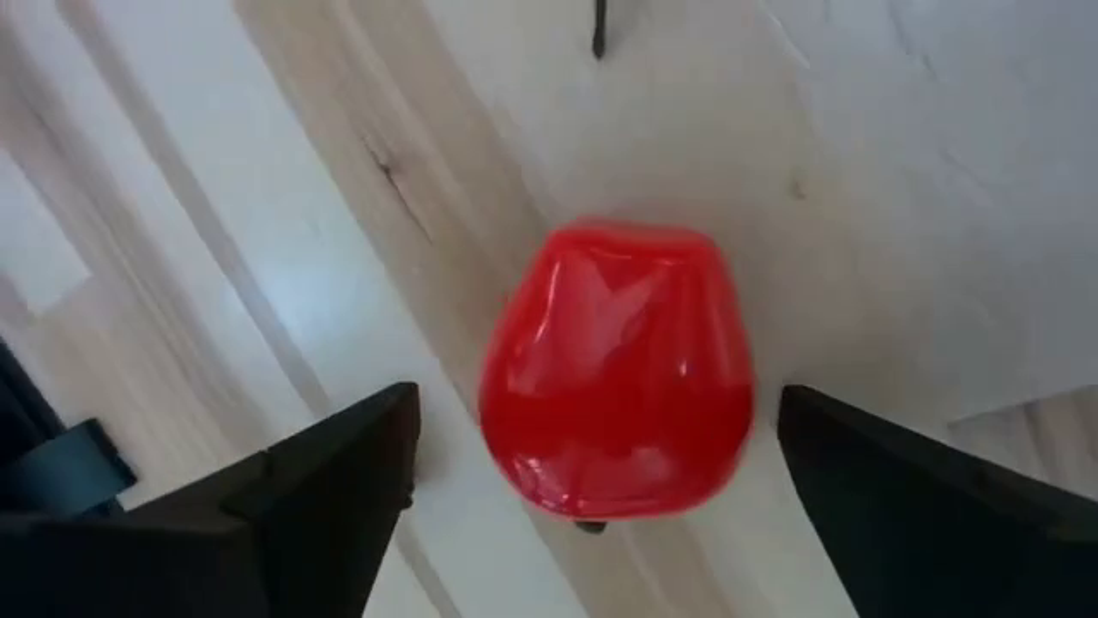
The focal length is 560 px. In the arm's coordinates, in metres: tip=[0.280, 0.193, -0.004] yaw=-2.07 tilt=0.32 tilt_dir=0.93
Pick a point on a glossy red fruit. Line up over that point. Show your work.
Glossy red fruit: at (618, 369)
Going straight down, the gripper lands at: (605, 408)
Gap right in the image: about 0.004 m
Gap up in the image: about 0.013 m
Image right, in the arm's axes = (cos(yaw), sin(yaw)) = (cos(-2.07), sin(-2.07)) = (-0.479, -0.878)
Image up, in the arm's axes = (-sin(yaw), cos(yaw)) = (0.878, -0.479)
Move = gap right * image right + gap up * image up = 0.004 * (-0.479, -0.878) + 0.013 * (0.878, -0.479) = (0.009, -0.010) m
Goal = tip + move = (0.280, 0.193) + (0.009, -0.010) = (0.289, 0.183) m
Length of the move = sqrt(0.009^2 + (-0.010)^2) = 0.013 m
Lined up to begin with (within 0.02 m)? 0.013 < 0.02, so yes
